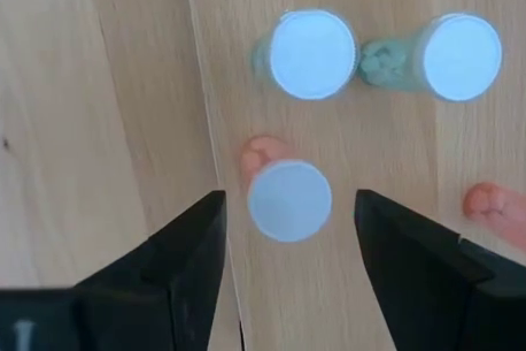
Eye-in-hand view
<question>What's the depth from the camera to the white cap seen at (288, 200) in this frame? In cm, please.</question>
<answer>11.3 centimetres</answer>
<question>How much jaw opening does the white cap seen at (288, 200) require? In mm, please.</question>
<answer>26 millimetres</answer>
